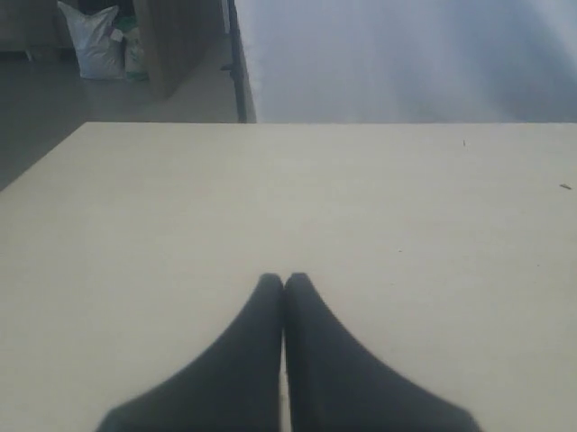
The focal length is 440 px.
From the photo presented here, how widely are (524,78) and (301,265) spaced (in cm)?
72.5

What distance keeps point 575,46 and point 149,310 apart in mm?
890

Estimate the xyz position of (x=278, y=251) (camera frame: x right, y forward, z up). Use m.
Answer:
(-0.009, 0.431, -0.054)

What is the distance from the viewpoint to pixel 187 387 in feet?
0.21

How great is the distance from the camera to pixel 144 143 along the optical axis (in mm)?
656

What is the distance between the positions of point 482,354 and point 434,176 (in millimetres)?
268

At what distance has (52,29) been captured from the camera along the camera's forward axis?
2.96m

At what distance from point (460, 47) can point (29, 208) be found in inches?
31.44

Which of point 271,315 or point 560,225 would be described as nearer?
point 271,315

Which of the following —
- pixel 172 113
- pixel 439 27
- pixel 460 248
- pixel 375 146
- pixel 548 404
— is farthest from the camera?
pixel 172 113

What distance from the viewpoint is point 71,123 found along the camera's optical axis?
2.10 m

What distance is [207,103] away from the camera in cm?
228.2

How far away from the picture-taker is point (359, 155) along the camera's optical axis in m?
0.61

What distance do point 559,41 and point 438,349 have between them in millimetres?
768

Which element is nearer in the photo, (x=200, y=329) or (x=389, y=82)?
(x=200, y=329)

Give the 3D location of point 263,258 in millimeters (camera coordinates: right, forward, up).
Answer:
(-22, 422, -60)

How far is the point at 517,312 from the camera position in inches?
14.06

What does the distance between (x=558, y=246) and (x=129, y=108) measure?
85.14 inches

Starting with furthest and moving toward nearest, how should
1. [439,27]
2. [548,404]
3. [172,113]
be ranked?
1. [172,113]
2. [439,27]
3. [548,404]

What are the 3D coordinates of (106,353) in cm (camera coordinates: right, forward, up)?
(-13.4, 33.3, -11.7)

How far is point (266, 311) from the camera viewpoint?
9.3 centimetres

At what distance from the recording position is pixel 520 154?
59.6 centimetres

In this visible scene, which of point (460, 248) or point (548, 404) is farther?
point (460, 248)
